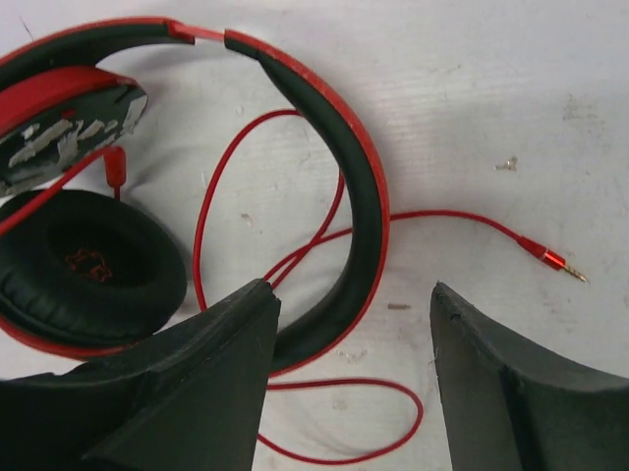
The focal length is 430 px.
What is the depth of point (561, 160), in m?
0.200
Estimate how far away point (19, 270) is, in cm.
17.3
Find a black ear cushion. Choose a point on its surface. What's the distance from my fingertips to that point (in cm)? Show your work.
Where the fingertips would meet: at (349, 289), depth: about 14.9 cm
Black ear cushion: at (84, 277), depth: about 18.9 cm
Ahead = object depth - fingertip depth = 18.9 - 14.9 = 4.0 cm
Right of the fingertips: about -12.0 cm
Down from the fingertips: about -0.1 cm
Straight-line distance = sqrt(ahead^2 + right^2 + down^2) = sqrt(4.0^2 + (-12.0)^2 + (-0.1)^2) = 12.6 cm
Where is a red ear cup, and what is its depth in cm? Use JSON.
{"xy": [64, 113], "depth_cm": 16.9}
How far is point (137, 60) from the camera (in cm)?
23.0
